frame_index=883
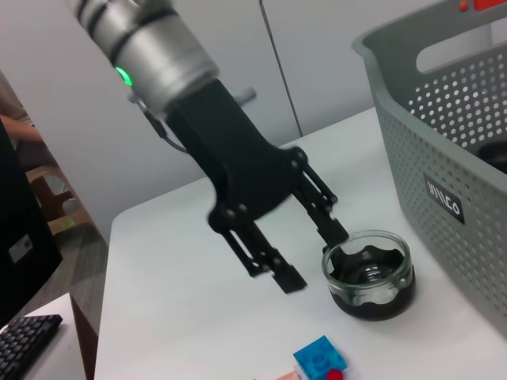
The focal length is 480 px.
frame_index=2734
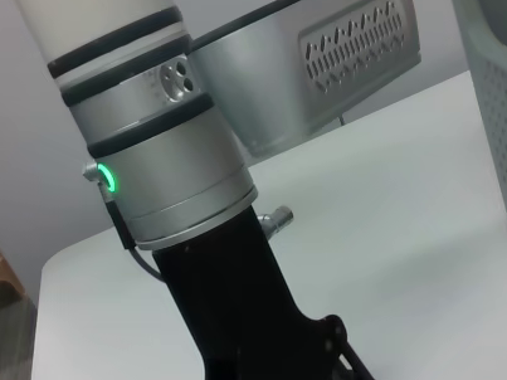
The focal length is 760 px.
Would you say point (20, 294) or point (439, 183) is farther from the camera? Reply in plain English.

Farther: point (20, 294)

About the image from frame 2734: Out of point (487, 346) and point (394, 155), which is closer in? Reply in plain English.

It looks like point (487, 346) is nearer.

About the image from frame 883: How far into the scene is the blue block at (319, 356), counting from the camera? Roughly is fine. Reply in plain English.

39 centimetres.

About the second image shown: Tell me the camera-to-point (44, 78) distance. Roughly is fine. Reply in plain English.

Approximately 76 centimetres.

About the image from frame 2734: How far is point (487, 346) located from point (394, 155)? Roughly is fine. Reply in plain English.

They're about 28 centimetres apart.

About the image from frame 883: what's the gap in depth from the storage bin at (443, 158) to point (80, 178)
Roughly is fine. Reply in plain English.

Around 49 centimetres deeper.

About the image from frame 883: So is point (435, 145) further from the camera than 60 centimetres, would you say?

no

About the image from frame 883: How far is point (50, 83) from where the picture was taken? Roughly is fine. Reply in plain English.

About 74 centimetres.

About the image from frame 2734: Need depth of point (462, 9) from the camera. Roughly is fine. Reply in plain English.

Maybe 40 centimetres.

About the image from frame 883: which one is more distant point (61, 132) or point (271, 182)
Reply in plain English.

I'd go with point (61, 132).

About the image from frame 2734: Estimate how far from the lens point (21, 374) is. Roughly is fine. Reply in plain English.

About 199 centimetres.

